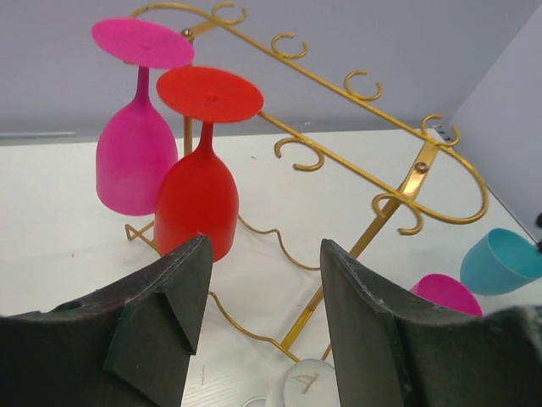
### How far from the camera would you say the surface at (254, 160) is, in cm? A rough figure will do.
The depth is 69 centimeters.

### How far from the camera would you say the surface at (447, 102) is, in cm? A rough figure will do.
The surface at (447, 102) sits about 91 centimeters away.

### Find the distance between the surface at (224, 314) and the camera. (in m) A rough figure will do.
Depth: 0.47 meters.

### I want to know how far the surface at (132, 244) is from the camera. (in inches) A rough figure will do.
About 20 inches from the camera.

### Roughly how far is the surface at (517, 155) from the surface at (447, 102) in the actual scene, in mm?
approx 226 millimeters

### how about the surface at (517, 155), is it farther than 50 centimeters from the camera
yes

